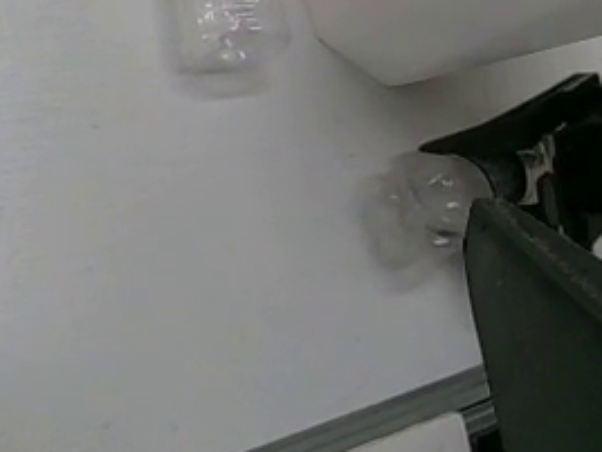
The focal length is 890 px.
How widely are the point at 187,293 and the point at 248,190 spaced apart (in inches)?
2.98

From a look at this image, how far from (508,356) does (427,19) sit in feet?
1.329

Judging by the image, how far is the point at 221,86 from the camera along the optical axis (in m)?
0.541

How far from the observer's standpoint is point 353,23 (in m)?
0.554

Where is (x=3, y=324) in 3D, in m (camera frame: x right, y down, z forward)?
(-0.152, 0.050, 0.449)

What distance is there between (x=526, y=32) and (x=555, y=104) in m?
0.080

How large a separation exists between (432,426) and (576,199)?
171mm

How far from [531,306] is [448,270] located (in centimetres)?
50.7

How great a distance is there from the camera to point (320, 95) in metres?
0.582

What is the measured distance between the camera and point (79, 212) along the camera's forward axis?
479 millimetres

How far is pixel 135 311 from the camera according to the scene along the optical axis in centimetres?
49.0

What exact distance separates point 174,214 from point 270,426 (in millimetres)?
134

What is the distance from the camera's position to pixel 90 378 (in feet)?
1.545

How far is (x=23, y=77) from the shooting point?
0.471 meters

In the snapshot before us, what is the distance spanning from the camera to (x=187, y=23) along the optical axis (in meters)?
0.524

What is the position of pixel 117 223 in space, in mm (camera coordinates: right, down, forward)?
(-102, -2, 491)

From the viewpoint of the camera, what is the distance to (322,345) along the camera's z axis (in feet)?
1.821

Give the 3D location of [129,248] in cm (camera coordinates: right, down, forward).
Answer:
(-9.6, 1.2, 49.3)
